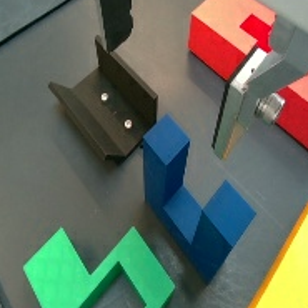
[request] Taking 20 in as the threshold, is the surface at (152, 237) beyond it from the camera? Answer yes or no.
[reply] No.
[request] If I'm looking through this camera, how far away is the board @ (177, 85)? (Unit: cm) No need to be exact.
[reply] 39 cm.
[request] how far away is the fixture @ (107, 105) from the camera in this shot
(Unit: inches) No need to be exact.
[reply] 14 in.
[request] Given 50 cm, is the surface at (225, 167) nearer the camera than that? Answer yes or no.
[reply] Yes.
